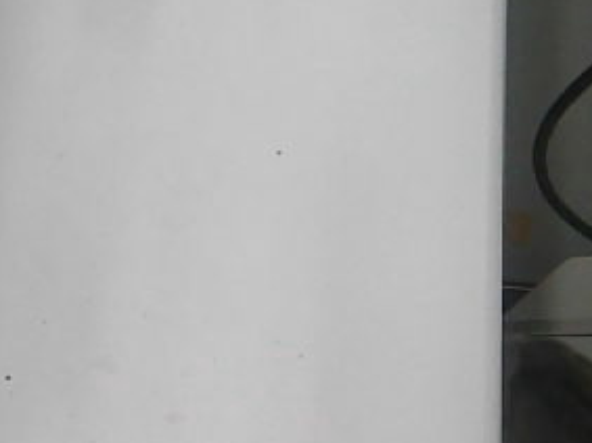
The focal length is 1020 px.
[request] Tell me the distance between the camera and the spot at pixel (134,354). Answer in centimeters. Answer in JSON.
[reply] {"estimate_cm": 33.7}
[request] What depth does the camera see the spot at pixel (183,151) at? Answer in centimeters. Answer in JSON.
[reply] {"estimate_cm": 35.8}
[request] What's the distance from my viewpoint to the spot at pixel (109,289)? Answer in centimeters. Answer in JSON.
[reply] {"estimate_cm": 34.1}
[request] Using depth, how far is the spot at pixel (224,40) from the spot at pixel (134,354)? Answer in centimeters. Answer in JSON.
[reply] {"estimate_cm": 11.9}
